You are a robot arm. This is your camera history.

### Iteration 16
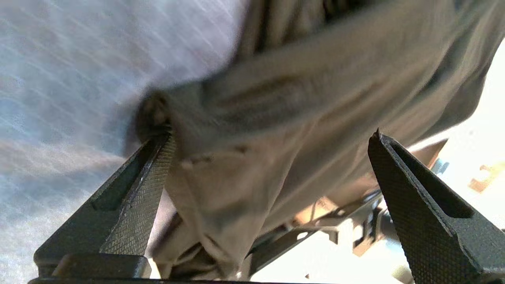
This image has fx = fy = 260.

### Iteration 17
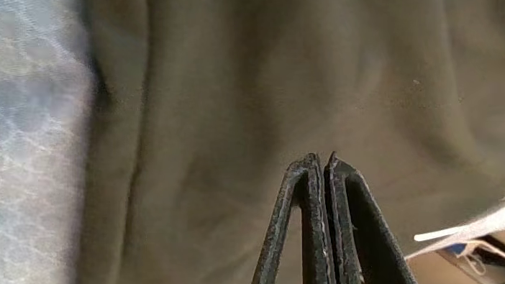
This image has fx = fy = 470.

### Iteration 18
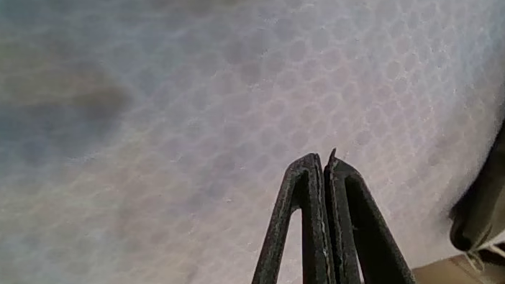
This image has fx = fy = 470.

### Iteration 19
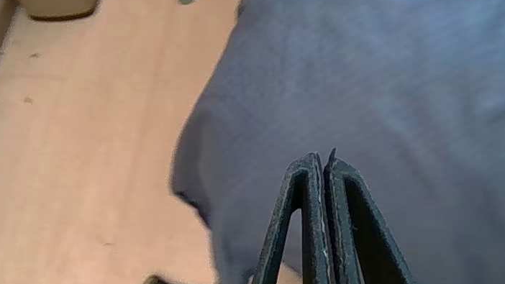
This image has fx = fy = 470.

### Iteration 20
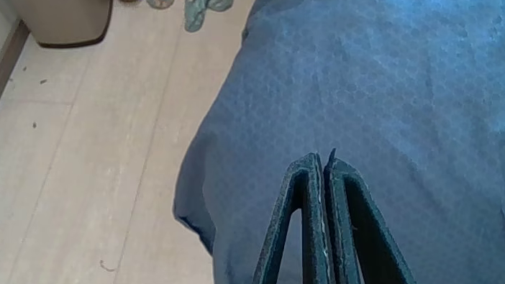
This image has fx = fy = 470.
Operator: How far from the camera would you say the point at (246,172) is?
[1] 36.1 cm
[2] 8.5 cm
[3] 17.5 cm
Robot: [1] 36.1 cm
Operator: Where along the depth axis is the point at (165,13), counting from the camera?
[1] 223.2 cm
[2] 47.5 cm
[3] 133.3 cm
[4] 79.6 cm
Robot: [3] 133.3 cm
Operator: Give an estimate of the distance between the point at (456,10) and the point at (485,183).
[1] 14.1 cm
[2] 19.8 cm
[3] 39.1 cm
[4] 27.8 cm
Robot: [1] 14.1 cm
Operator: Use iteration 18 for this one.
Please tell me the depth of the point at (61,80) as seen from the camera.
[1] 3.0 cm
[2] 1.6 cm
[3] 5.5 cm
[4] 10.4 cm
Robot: [4] 10.4 cm
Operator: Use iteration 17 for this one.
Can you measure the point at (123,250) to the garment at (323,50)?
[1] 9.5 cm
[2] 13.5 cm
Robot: [1] 9.5 cm
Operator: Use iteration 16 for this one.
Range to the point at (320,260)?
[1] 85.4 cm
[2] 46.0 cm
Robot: [2] 46.0 cm
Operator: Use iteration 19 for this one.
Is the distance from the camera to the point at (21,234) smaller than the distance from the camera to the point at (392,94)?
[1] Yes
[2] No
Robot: [2] No
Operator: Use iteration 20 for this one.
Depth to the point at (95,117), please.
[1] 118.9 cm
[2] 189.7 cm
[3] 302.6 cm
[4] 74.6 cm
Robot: [1] 118.9 cm
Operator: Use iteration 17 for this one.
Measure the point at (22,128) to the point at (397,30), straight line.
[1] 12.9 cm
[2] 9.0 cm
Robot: [1] 12.9 cm
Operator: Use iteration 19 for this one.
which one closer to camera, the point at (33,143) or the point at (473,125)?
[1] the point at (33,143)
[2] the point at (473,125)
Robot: [2] the point at (473,125)
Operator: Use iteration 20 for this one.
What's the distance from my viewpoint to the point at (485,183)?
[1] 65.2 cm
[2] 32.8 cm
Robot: [2] 32.8 cm
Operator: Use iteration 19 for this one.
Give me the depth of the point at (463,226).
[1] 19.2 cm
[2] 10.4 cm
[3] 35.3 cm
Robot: [3] 35.3 cm
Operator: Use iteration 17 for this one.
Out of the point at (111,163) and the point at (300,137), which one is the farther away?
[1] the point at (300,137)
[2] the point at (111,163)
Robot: [1] the point at (300,137)
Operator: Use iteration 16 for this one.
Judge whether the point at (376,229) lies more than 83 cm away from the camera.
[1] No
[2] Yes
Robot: [1] No
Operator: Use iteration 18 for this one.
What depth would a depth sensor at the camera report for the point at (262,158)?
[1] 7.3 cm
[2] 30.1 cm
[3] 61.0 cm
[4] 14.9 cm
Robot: [4] 14.9 cm
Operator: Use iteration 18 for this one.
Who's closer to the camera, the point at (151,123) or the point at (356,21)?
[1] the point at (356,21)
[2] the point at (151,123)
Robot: [2] the point at (151,123)
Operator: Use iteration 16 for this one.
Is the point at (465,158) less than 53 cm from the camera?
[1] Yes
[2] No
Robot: [2] No
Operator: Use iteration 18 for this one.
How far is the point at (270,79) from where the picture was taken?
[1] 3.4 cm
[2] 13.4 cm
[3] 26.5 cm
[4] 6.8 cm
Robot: [2] 13.4 cm
